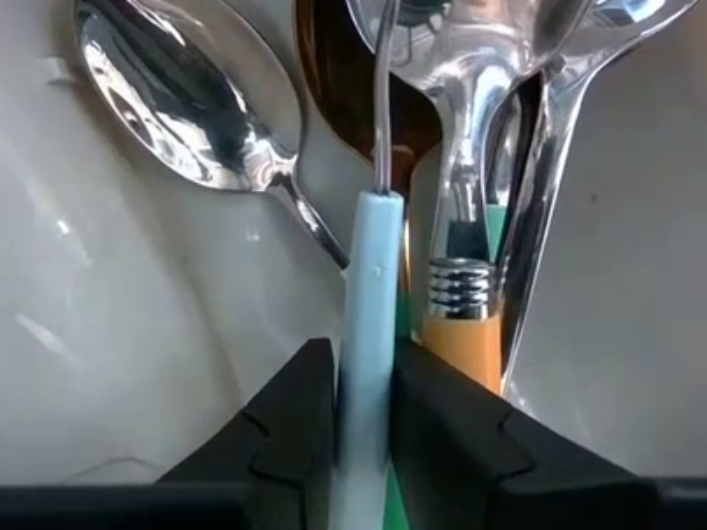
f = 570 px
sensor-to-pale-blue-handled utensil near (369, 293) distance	0.096 metres.
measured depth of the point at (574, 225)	0.129 metres.
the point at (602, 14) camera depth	0.090 metres.
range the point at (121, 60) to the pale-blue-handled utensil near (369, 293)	0.073 metres.
